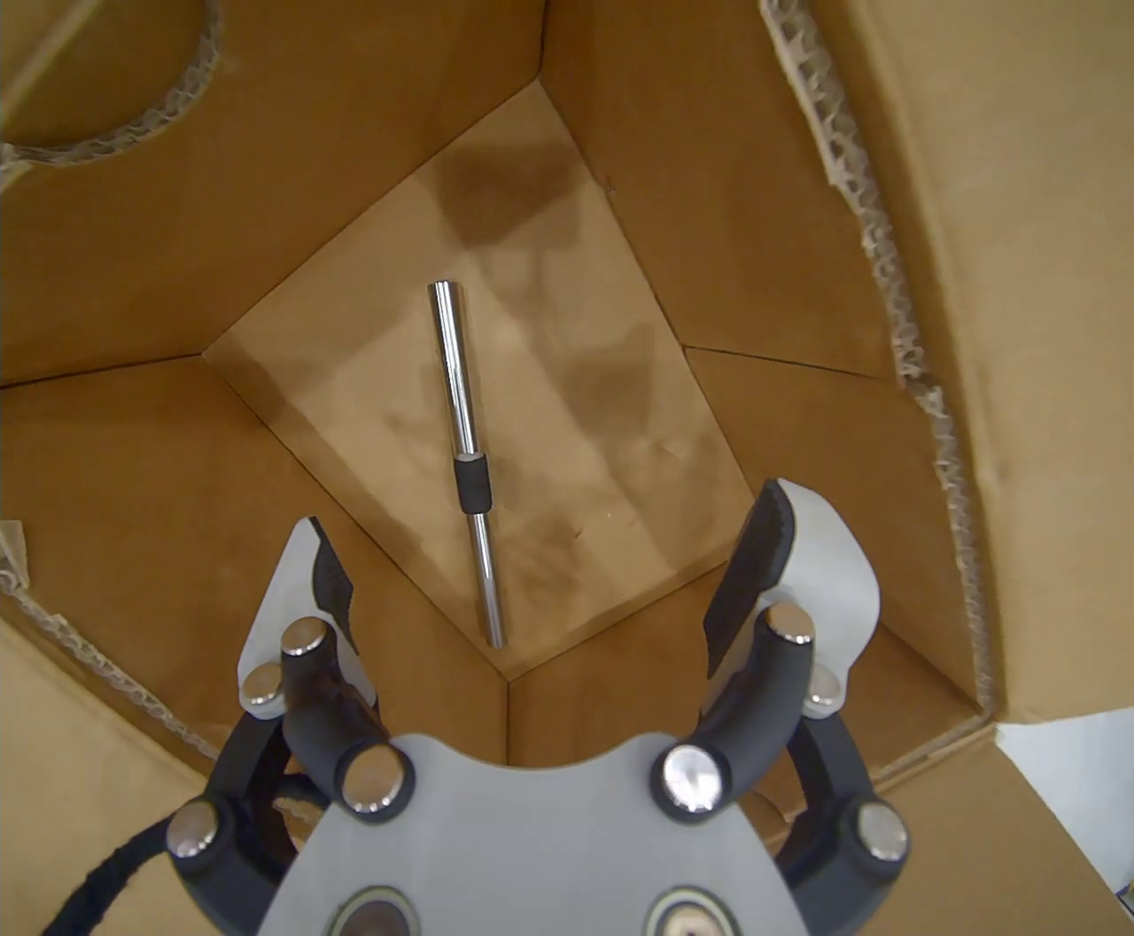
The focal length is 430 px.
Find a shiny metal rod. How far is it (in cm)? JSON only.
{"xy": [467, 442], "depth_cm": 24.0}
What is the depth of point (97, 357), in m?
0.15
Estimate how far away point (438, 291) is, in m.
0.21
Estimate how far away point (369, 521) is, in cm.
26.9
